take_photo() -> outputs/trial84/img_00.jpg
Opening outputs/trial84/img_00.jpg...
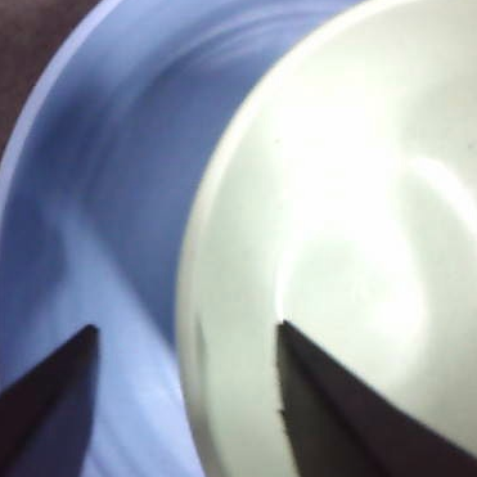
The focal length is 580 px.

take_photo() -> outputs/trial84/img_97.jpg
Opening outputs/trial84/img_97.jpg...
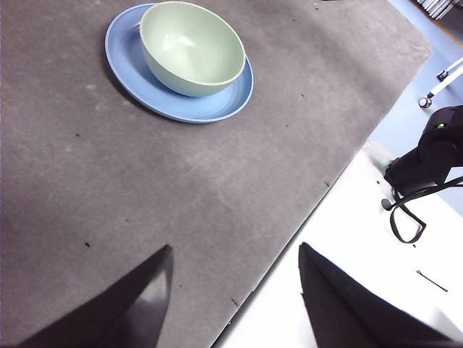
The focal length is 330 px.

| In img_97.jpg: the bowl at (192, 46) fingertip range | 42.3 cm |
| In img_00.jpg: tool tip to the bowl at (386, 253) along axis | 4.7 cm |
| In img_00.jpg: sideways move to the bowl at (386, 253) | right by 5.6 cm |
